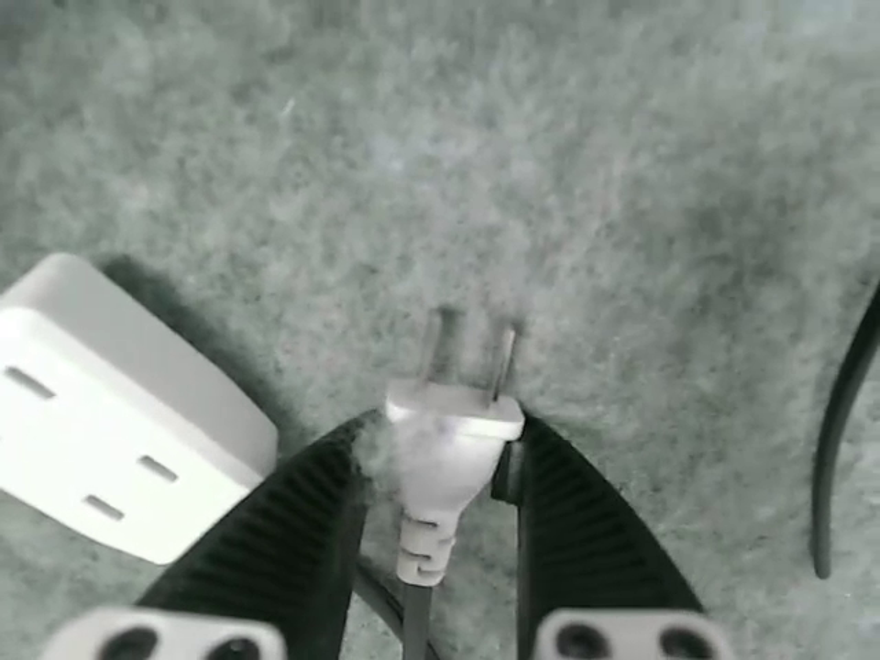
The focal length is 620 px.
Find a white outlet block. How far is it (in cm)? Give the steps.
Pixel: (117, 413)
Edge pixels: (35, 507), (175, 335)
Size in the image = √((175 - 35)² + (507 - 335)²) = 222 px
Real size ≈ 3.5 cm
Depth = focal length × real size / size in the image = 620 × 3.5 / 222 = 9.8 cm
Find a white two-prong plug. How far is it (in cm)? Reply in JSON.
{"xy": [444, 461], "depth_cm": 11.2}
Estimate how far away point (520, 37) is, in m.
0.093
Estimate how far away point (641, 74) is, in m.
0.095
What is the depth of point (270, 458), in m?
0.110
